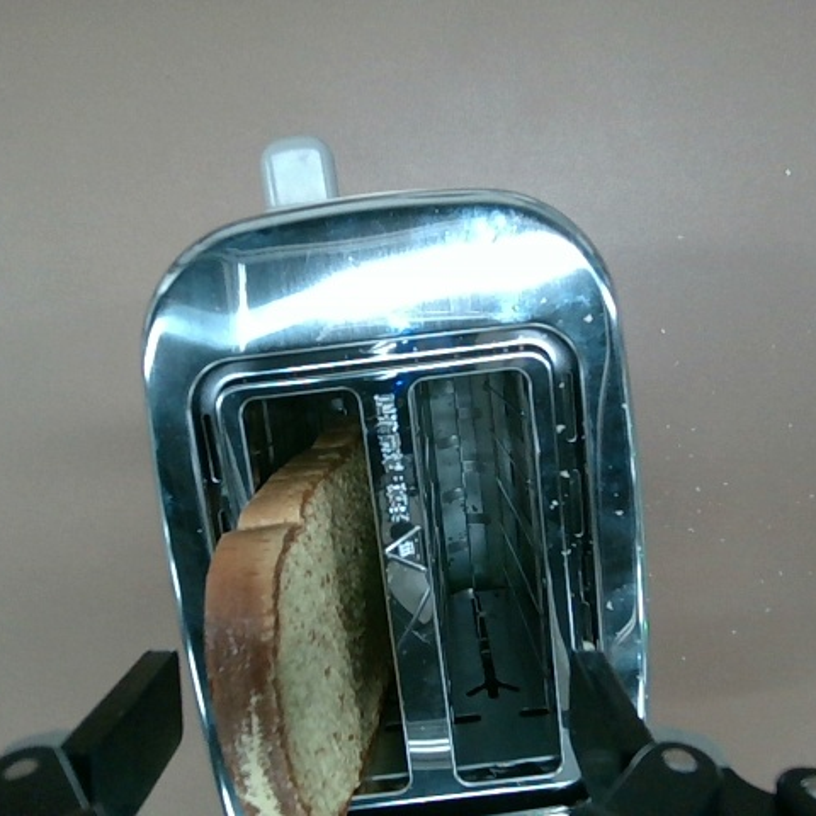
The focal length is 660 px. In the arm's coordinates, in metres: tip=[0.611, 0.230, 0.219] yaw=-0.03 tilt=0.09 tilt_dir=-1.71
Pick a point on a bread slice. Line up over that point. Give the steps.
Bread slice: at (298, 638)
Where the gripper would land: (387, 583)
Error right in the image ≈ -0.023 m
Error up in the image ≈ -0.002 m
Image right, in the arm's axes = (cos(yaw), sin(yaw)) = (cos(-0.03), sin(-0.03)) = (1.000, -0.030)
Image up, in the arm's axes = (-sin(yaw), cos(yaw)) = (0.030, 1.000)
Move = error right × image right + error up × image up = -0.023 × (1.000, -0.030) + (-0.002) × (0.030, 1.000) = (-0.023, -0.001) m
Goal = tip + move = (0.611, 0.230) + (-0.023, -0.001) = (0.588, 0.229) m
Length of the move = √((-0.023)² + (-0.001)²) = 0.023 m
Lined up before moving (within 0.02 m)? 0.023 ≥ 0.02, so no
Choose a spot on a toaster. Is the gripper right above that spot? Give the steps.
Toaster: at (444, 322)
Where the gripper would land: (387, 583)
Error right in the image ≈ 0.019 m
Error up in the image ≈ 0.083 m
Image right, in the arm's axes = (cos(yaw), sin(yaw)) = (cos(-0.03), sin(-0.03)) = (1.000, -0.030)
Image up, in the arm's axes = (-sin(yaw), cos(yaw)) = (0.030, 1.000)
Move = error right × image right + error up × image up = 0.019 × (1.000, -0.030) + 0.083 × (0.030, 1.000) = (0.021, 0.082) m
Goal = tip + move = (0.611, 0.230) + (0.021, 0.082) = (0.632, 0.312) m
Length of the move = √(0.021² + 0.082²) = 0.085 m
Lined up (within 0.02 m)? 0.085 ≥ 0.02, so no
